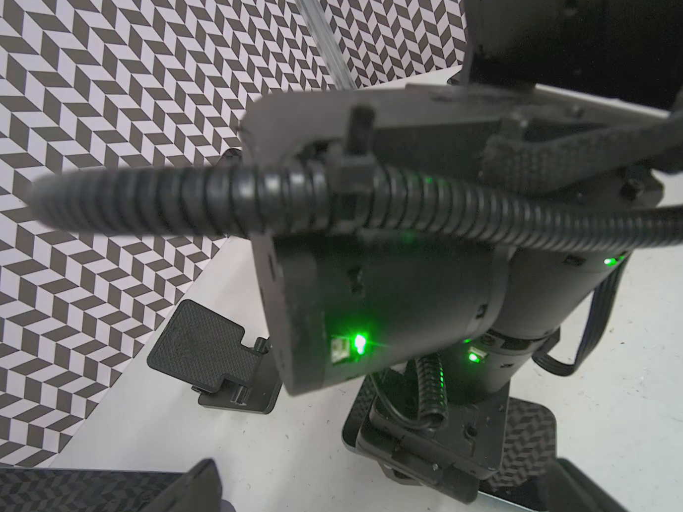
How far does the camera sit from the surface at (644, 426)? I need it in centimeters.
19 cm
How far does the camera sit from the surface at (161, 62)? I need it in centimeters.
59 cm
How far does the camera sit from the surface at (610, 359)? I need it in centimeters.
22 cm
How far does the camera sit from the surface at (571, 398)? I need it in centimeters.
22 cm
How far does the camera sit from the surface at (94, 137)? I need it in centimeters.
54 cm
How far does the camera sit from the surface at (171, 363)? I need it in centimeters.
33 cm
